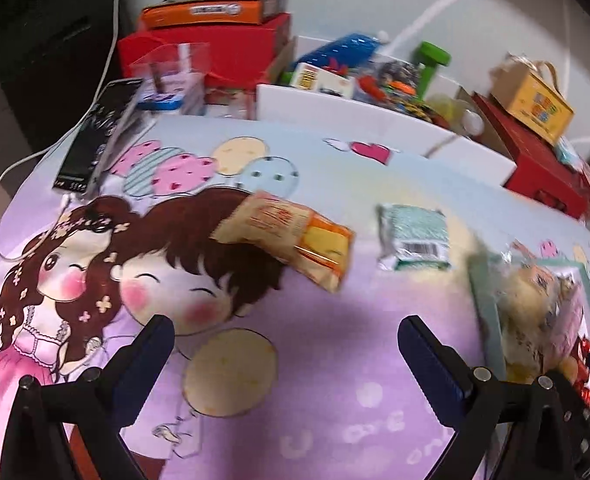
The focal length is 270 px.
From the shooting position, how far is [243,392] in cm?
15.3

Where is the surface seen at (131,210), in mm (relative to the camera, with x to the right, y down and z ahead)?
(-153, -28, 215)

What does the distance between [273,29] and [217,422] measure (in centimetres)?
48.6

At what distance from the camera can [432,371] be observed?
76mm

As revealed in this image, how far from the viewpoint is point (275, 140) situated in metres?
0.289

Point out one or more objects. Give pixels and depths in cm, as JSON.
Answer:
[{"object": "mint-green packet", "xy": [414, 236], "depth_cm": 21.1}, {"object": "orange-yellow packet", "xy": [290, 238], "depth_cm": 18.0}, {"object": "phone", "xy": [99, 143], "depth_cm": 22.0}, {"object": "tray", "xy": [481, 299], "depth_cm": 20.4}]

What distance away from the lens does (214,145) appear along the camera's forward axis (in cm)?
27.3

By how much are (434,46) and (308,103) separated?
0.366m

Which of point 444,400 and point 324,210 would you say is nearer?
point 444,400

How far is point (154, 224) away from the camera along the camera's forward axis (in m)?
0.210

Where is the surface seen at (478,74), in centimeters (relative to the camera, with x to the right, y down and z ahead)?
(44.3, -39.2, 43.1)

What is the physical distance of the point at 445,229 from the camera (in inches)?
8.53

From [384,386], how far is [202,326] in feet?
0.452

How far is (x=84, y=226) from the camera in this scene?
0.198m

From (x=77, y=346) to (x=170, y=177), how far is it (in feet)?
0.597

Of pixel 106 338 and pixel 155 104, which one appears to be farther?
pixel 155 104

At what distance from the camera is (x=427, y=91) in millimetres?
503

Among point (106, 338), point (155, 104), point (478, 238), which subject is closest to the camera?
point (106, 338)
